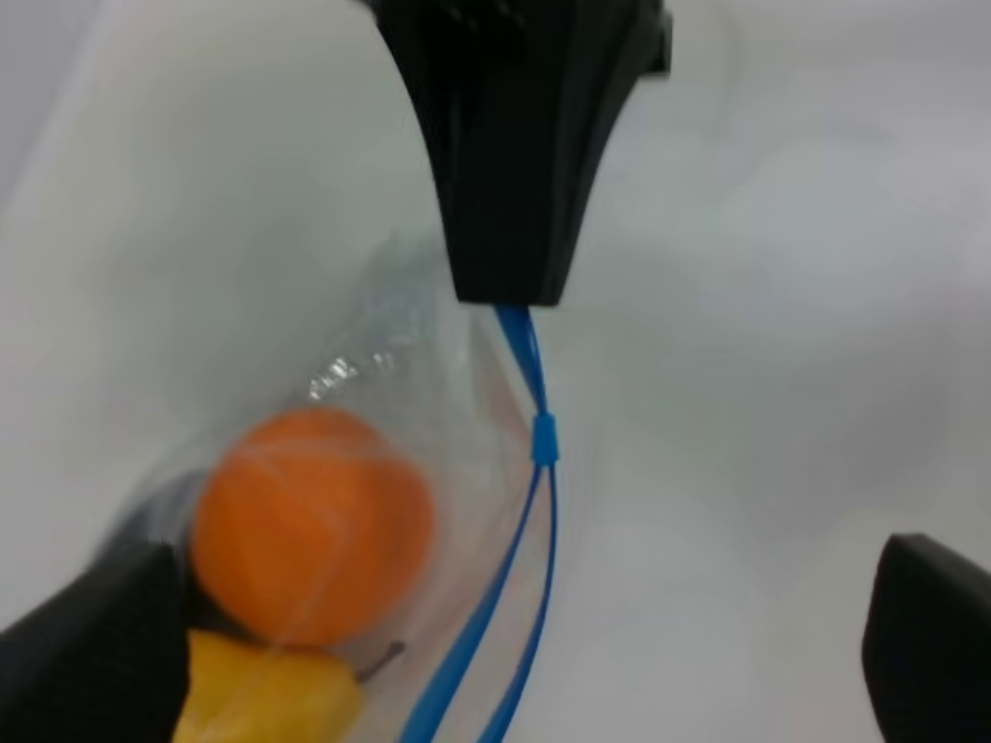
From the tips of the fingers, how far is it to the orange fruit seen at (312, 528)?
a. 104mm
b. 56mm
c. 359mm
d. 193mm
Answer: d
